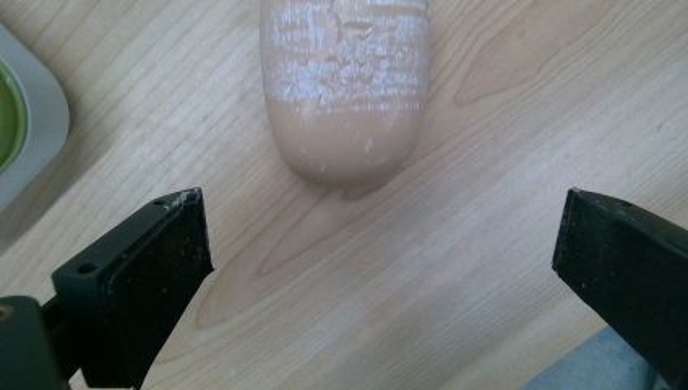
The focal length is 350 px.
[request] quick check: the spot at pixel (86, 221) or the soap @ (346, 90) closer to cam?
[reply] Pretty sure it's the soap @ (346, 90).
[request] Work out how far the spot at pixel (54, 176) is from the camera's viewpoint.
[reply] Depth: 0.145 m.
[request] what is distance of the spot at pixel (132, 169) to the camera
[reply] It's roughly 0.145 m from the lens.
